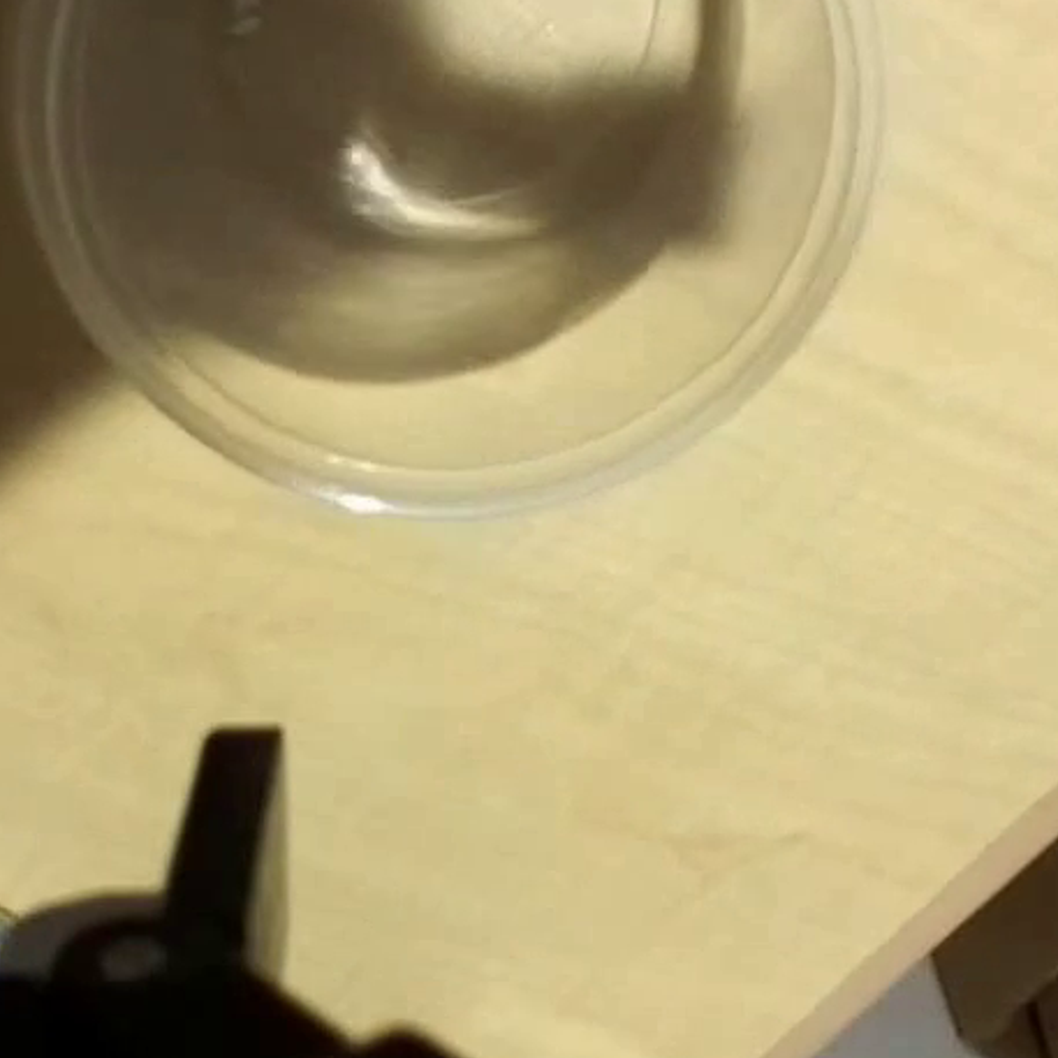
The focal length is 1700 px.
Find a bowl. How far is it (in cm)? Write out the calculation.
Pixel: (454, 52)
Edges: (17, 136), (878, 136)
Size in pixels = 878 − 17 = 861 px
True size ≈ 17.3 cm
Distance from the camera = focal length × true size / size in pixels = 1700 × 17.3 / 861 = 34.2 cm
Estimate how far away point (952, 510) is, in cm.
41.5
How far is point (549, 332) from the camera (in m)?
0.375
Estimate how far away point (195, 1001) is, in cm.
11.0
